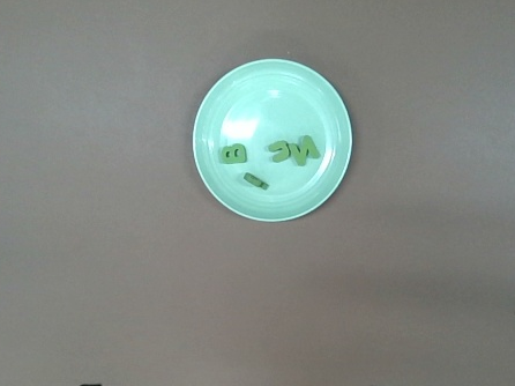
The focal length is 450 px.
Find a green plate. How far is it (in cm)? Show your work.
Location: (271, 102)
Opposite edges: (272, 59), (272, 221)
Size in the image = 221 - 59 = 162 px
Actual size: about 20.0 cm
Distance = focal length * actual size / size in the image = 450 * 20.0 / 162 = 55.6 cm
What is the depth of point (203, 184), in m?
0.600
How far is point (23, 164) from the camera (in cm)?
60.8
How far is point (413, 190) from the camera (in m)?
0.587
